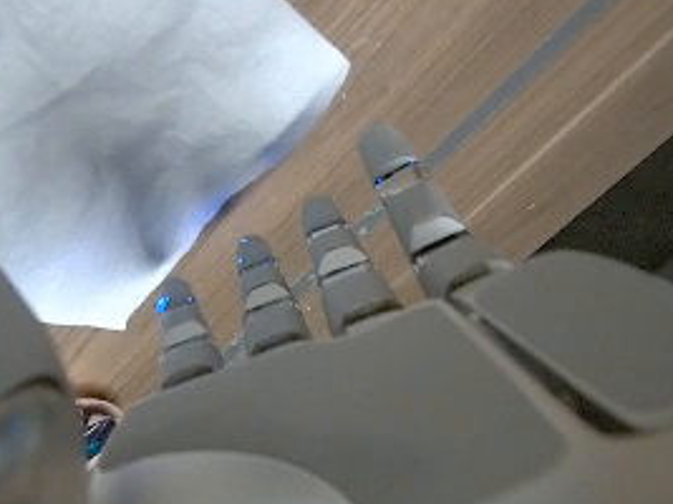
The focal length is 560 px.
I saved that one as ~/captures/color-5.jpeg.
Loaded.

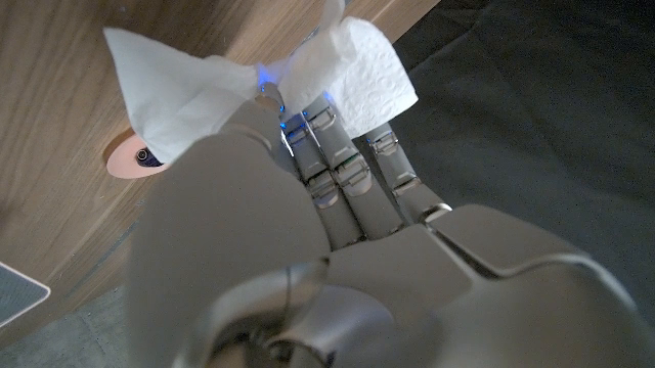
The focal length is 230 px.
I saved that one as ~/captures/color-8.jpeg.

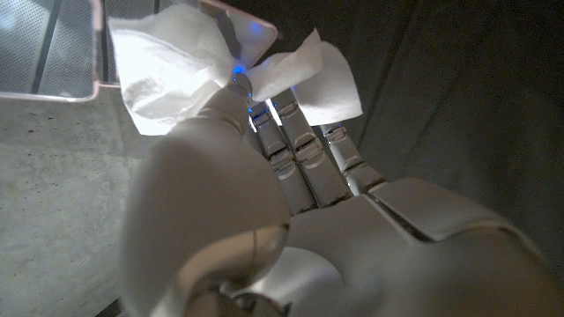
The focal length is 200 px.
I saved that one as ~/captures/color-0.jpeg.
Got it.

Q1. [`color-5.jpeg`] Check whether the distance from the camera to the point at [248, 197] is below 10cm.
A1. no

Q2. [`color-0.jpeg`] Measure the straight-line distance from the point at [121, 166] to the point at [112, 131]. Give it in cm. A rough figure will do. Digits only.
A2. 15

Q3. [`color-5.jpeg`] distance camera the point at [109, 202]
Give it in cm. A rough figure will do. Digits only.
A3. 18

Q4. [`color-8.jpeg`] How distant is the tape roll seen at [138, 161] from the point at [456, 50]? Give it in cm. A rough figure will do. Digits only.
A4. 55

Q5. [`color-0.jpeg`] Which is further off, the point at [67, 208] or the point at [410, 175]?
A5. point at [67, 208]

